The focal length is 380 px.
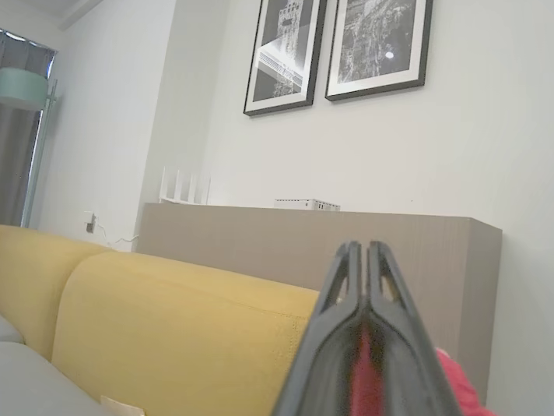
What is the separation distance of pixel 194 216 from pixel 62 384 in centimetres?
68.7

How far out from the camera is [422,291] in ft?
2.637

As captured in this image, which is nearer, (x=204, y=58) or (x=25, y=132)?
(x=204, y=58)

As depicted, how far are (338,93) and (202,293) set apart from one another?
2.936 ft

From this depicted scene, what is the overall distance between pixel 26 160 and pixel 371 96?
9.915 ft

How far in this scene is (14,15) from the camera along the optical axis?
10.790ft

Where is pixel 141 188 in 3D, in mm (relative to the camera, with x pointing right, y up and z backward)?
(-601, 88, -1896)

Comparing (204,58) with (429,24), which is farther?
(204,58)

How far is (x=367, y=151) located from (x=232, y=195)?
0.753m

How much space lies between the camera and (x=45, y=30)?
342.1 cm

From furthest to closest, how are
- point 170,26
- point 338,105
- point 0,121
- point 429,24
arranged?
point 0,121
point 170,26
point 338,105
point 429,24

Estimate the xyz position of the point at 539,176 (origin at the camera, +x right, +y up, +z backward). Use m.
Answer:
(0.690, 0.087, -0.892)

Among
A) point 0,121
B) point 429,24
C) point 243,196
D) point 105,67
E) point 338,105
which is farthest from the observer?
point 0,121

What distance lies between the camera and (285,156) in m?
1.633

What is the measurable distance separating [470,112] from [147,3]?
1914 mm

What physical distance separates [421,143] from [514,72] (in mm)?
339

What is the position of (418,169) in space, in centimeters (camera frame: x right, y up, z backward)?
(44.9, 12.6, -116.4)

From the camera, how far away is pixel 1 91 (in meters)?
2.842

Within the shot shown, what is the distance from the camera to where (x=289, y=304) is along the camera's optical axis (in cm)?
77.1

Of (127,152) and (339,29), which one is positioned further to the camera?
(127,152)

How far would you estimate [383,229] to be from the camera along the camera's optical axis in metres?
0.916

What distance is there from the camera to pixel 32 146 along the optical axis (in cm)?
339.8

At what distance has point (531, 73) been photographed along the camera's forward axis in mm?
950
